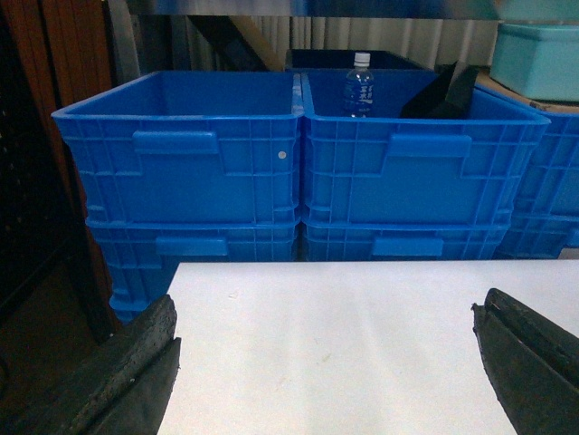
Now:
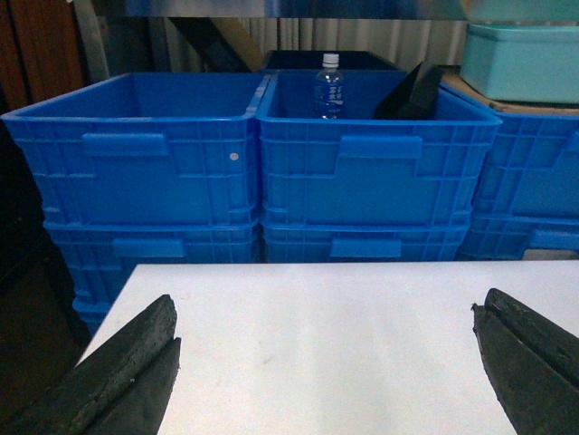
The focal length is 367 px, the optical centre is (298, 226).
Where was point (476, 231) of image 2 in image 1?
[514, 230]
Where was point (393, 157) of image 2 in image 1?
[442, 156]
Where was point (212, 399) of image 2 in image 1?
[277, 397]
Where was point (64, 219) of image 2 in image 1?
[108, 217]
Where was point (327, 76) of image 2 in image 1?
[357, 75]
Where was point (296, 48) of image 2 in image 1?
[309, 47]
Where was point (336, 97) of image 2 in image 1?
[367, 96]
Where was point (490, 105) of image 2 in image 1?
[532, 105]
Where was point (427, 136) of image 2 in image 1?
[475, 135]
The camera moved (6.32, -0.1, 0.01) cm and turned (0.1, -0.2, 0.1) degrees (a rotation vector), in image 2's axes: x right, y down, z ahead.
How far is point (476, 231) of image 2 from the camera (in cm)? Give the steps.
Same point in image 1: (514, 230)
Lens distortion: small
Corrected for the turn = (514, 230) rotated by (-0.1, 0.2, -0.1) degrees = (516, 230)
Parallax in x = 516 - 476 = 40 px
Pixels from centre = 516 - 298 = 218 px
Depth = (focal length * move right - pixels from centre * move ahead) / parallax = (367 * 6.32 - 218 * 0.01) / 40 = (2319.44 - 2.18) / 40 = 2317.26 / 40 = 57.9 cm
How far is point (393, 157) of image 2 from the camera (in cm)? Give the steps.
Same point in image 1: (442, 156)
Lens distortion: small
Corrected for the turn = (442, 156) rotated by (-0.1, 0.2, -0.1) degrees = (443, 156)
Parallax in x = 443 - 393 = 50 px
Pixels from centre = 443 - 298 = 145 px
Depth = (focal length * move right - pixels from centre * move ahead) / parallax = (367 * 6.32 - 145 * 0.01) / 50 = (2319.44 - 1.45) / 50 = 2317.99 / 50 = 46.4 cm
